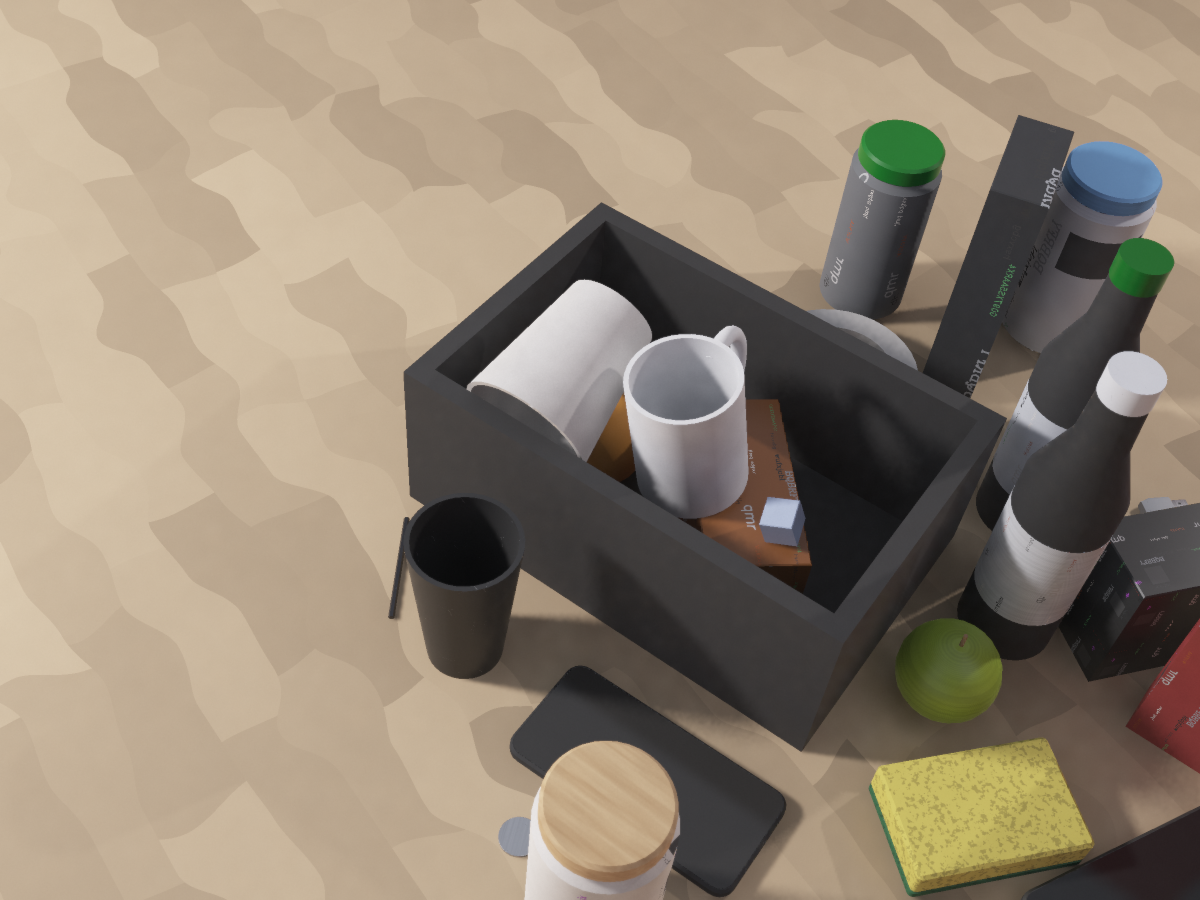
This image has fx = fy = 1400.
Relative to the camera, the phone at x=700, y=774 sits at a depth of 797 mm.
The distance between the camera and the cube at x=782, y=521 comes out to 803 mm.
The scene depth at the spot at x=616, y=597 is 838 mm.
The camera is separated from the jar at x=1081, y=238 by 954 mm.
The straight-line distance between the cube at x=782, y=521 and the jar at x=1081, y=238 is 327 mm.
The spot at x=399, y=420 is farther from the camera than the cup at x=568, y=366 by 166 mm.
The z-distance from the camera to the spot at x=749, y=455 is 862 mm.
The spot at x=1120, y=625 lies at roughly 820 mm from the camera.
